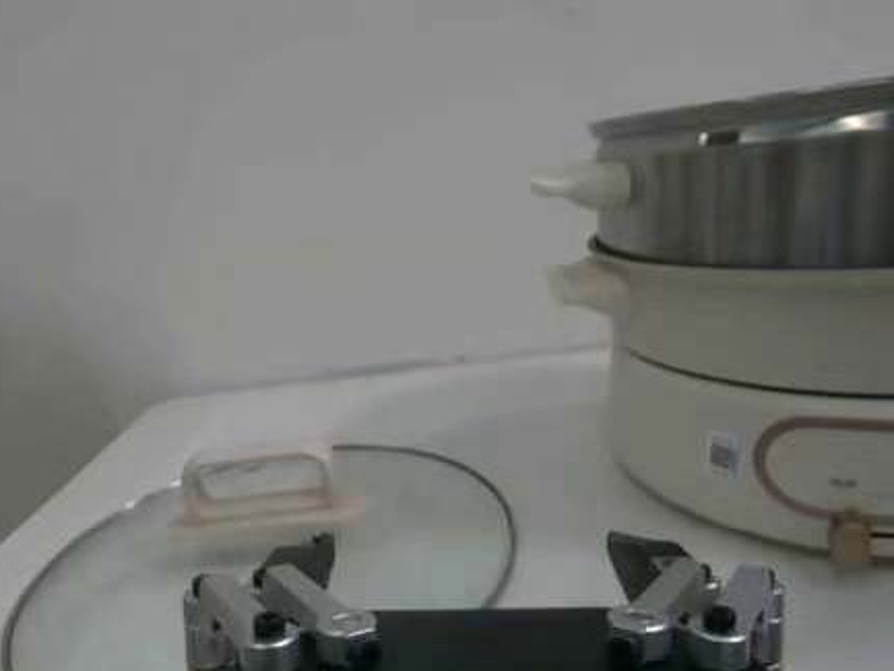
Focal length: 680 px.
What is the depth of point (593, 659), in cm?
15.2
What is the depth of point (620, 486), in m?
0.436
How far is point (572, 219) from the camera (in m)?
0.688
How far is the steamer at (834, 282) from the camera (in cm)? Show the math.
Actual span ≈ 20.4 cm
Edge pixels: (809, 90), (871, 555)
Span in the image = √((871 − 809)² + (555 − 90)²) = 469 px
Distance from the camera = focal length × actual span / span in the image = 680 × 20.4 / 469 = 29.6 cm
